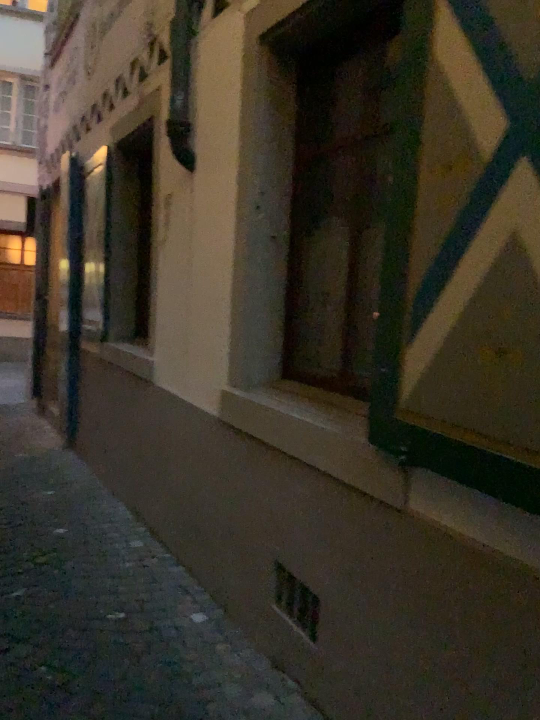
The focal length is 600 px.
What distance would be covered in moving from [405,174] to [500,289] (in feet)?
1.59

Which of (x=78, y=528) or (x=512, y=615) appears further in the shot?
(x=78, y=528)

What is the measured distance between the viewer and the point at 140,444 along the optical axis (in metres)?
3.86

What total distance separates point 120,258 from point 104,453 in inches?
58.9

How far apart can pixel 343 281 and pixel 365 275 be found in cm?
20

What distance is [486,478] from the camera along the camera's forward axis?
135 cm

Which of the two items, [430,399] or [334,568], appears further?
[334,568]

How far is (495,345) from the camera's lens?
4.44 ft

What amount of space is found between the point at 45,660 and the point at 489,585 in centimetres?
173

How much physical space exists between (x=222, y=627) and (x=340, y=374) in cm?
119

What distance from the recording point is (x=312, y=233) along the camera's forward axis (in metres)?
2.62

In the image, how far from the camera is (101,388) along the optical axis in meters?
4.55

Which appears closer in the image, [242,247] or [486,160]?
[486,160]

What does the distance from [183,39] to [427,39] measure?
2.06m

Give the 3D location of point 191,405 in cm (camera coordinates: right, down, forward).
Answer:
(-41, 28, 316)

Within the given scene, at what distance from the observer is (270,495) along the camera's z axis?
94.3 inches

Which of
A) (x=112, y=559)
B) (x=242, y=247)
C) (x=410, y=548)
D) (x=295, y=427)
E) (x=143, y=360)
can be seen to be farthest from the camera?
(x=143, y=360)

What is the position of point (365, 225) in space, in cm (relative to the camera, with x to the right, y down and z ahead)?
(40, -52, 246)

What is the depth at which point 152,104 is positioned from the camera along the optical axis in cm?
376

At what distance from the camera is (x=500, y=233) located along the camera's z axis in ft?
4.38

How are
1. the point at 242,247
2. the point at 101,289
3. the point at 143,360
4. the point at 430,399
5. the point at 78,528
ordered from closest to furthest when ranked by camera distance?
the point at 430,399, the point at 242,247, the point at 78,528, the point at 143,360, the point at 101,289

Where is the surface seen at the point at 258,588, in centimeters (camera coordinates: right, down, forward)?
(-4, 98, 249)

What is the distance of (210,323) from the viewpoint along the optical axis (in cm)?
298
